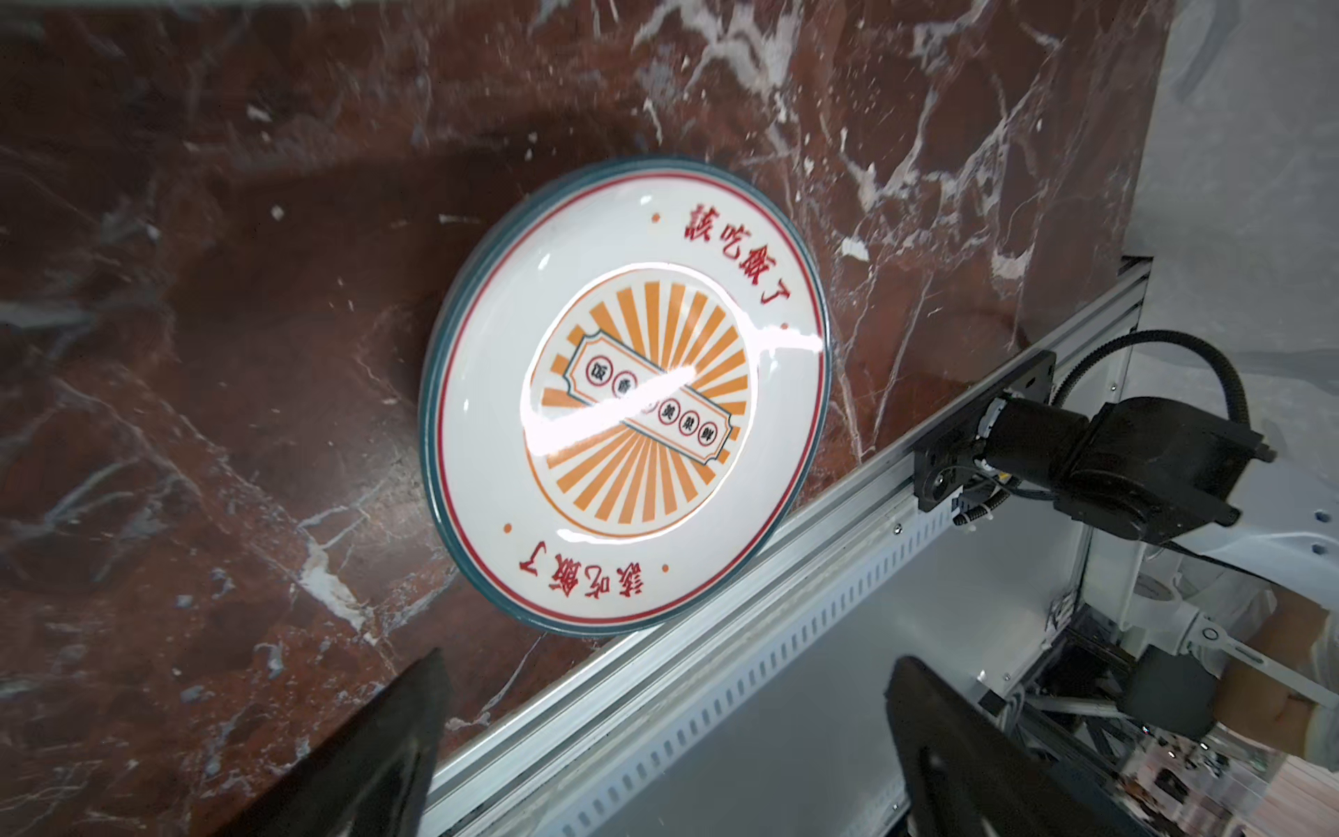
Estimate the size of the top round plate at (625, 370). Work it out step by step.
Physical size ≈ 19.3 cm
Edges: (610, 163), (639, 627)
Size in the image = sqrt((639 - 610)^2 + (627 - 163)^2) = 465 px
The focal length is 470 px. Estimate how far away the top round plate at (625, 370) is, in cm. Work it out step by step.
Distance from the camera = focal length * physical size / size in the image = 470 * 19.3 / 465 = 19.5 cm
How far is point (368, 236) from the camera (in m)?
0.16
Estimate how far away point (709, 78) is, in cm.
21.1
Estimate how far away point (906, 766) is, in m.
0.09
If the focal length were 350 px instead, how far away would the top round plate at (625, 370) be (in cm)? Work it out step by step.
Distance from the camera = focal length * physical size / size in the image = 350 * 19.3 / 465 = 14.5 cm
